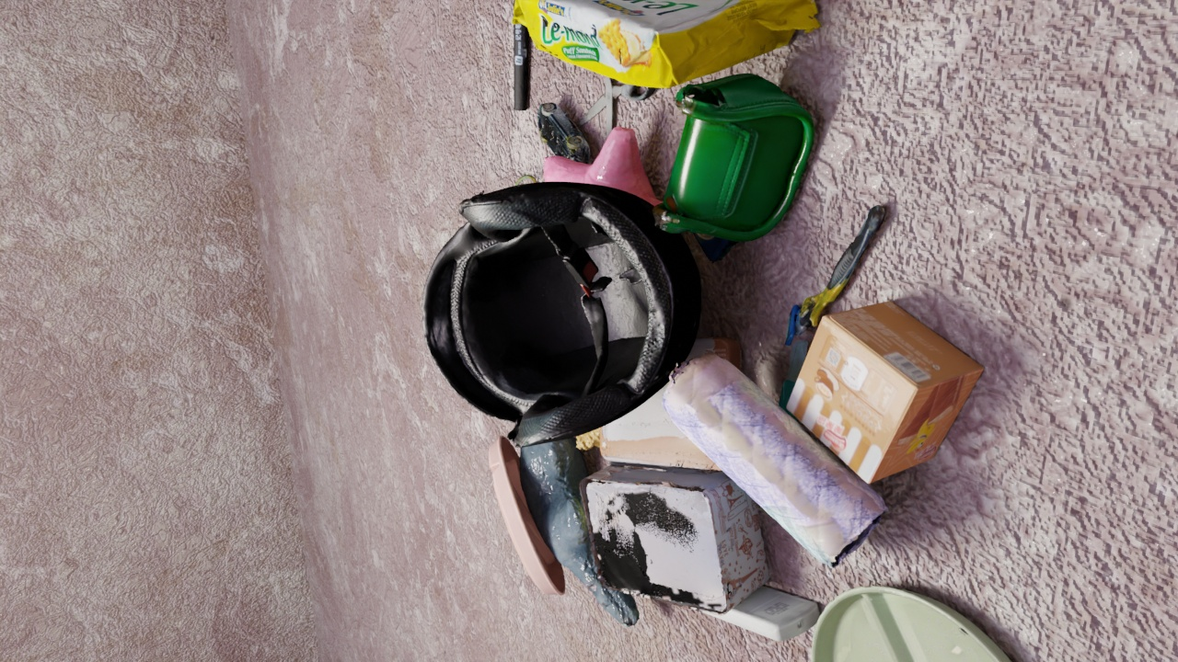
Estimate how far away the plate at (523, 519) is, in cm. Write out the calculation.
Edges: (492, 442), (552, 594)
Physical size across the line of sight ≈ 22.2 cm
Size in the image = sqrt((552 - 492)^2 + (594 - 442)^2) = 163 px
Focal length ≈ 840 px
Distance from the camera = focal length * physical size / size in the image = 840 * 22.2 / 163 = 114.4 cm
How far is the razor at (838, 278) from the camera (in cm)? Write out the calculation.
Edges: (886, 212), (785, 341)
Physical size across the line of sight ≈ 13.4 cm
Size in the image = sqrt((886 - 785)^2 + (341 - 212)^2) = 164 px
Distance from the camera = focal length * physical size / size in the image = 840 * 13.4 / 164 = 68.6 cm
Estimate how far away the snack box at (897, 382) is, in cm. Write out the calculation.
Edges: (810, 343), (944, 439)
Physical size across the line of sight ≈ 12.5 cm
Size in the image = sqrt((944 - 810)^2 + (439 - 343)^2) = 165 px
Distance from the camera = focal length * physical size / size in the image = 840 * 12.5 / 165 = 63.6 cm
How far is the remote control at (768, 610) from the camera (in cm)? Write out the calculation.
Edges: (703, 611), (819, 608)
Physical size across the line of sight ≈ 11.7 cm
Size in the image = sqrt((819 - 703)^2 + (611 - 608)^2) = 116 px
Distance from the camera = focal length * physical size / size in the image = 840 * 11.7 / 116 = 84.7 cm
